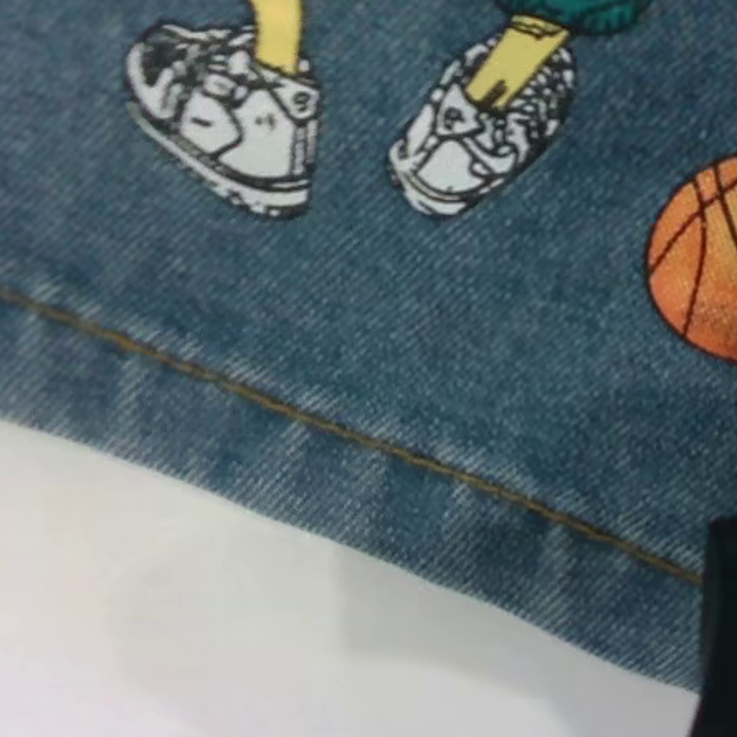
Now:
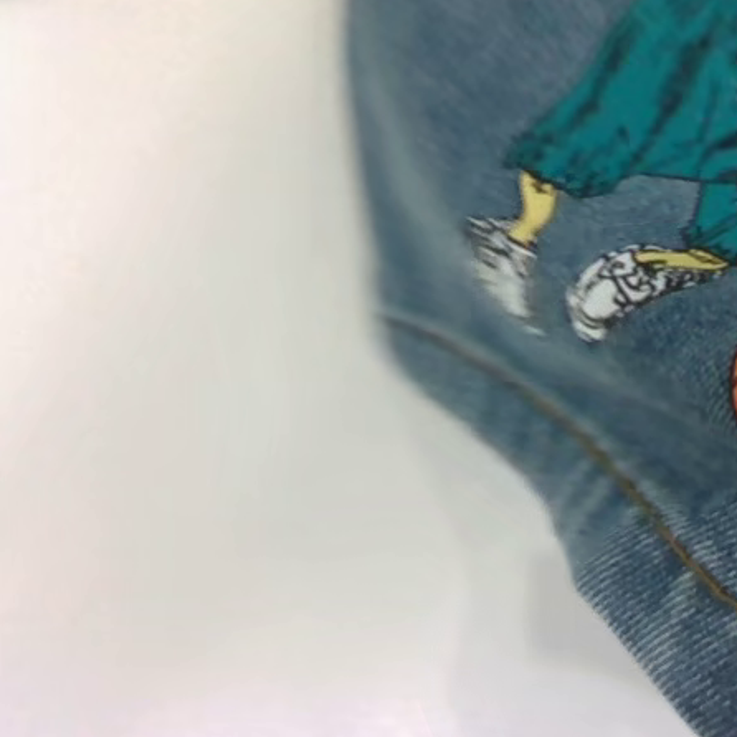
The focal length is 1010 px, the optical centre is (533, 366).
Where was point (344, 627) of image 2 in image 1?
out of view
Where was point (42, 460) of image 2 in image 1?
out of view
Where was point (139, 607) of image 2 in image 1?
out of view
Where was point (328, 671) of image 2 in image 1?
out of view
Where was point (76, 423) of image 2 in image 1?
out of view
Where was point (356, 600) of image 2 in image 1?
out of view
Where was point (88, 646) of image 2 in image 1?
out of view
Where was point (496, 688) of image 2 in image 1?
[89, 606]
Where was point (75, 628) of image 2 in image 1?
out of view
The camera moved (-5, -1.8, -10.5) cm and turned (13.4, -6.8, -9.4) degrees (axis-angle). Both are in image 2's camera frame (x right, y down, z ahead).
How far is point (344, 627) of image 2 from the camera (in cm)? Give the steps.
In image 1: out of view, so can't triangulate
Estimated depth: about 27.2 cm
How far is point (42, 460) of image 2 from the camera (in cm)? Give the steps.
In image 1: out of view, so can't triangulate
Estimated depth: about 28.7 cm
